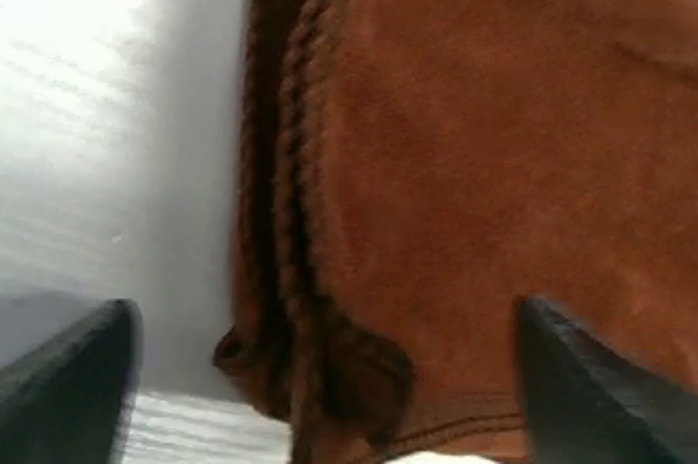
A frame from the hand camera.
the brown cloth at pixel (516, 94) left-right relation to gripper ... Right
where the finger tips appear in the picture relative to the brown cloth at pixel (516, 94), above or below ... Below
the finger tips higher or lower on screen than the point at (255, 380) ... Higher
